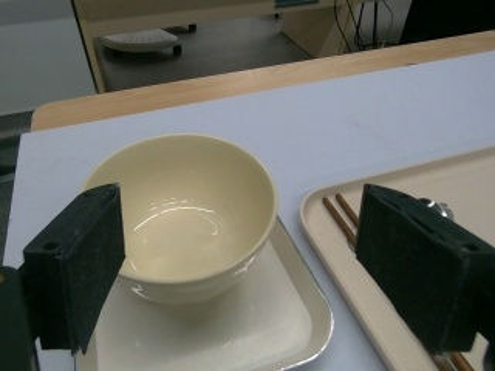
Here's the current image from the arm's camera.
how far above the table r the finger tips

13.0cm

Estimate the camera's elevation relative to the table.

21.5cm

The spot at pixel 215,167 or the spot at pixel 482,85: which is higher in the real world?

the spot at pixel 215,167

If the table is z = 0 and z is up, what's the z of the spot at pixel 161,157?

5.3cm

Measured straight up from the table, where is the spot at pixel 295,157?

0.0cm

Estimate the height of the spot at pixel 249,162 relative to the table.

6.3cm

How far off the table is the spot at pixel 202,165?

4.7cm

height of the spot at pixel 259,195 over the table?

5.4cm

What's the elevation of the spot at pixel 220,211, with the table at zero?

1.7cm

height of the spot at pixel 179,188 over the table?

2.8cm

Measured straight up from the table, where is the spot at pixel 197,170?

4.2cm

